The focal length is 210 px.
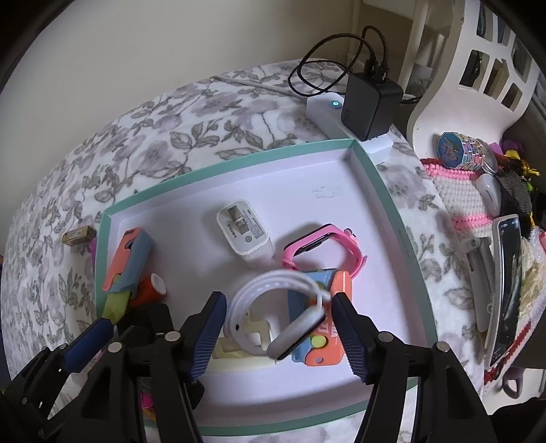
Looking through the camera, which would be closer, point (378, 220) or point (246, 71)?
point (378, 220)

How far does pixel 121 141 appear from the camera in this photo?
272mm

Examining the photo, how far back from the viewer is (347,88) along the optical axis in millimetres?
154

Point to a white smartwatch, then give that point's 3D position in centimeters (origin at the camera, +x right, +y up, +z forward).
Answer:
[273,314], at (-0.3, -6.0, 16.4)

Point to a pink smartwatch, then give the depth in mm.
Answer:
(328, 249), 179 mm

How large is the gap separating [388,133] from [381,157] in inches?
2.74

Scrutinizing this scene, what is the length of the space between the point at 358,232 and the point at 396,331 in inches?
3.84

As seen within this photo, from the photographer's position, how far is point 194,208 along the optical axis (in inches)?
8.01

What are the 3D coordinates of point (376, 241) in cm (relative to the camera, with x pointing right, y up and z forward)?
(9.2, -0.1, 17.9)

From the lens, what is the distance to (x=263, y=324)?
14.1cm

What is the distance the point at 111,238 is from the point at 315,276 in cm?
22.6

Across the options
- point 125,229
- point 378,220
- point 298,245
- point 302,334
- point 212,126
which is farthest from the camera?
point 212,126

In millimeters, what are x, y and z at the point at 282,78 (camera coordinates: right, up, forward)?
(10, 285, 290)

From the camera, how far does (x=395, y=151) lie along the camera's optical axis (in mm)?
218

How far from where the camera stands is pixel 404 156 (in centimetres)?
21.5

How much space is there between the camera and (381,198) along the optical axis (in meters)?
0.175

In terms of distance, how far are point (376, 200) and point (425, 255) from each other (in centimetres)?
7.6

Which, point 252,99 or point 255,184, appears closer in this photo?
point 255,184

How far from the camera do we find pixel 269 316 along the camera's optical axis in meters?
0.164
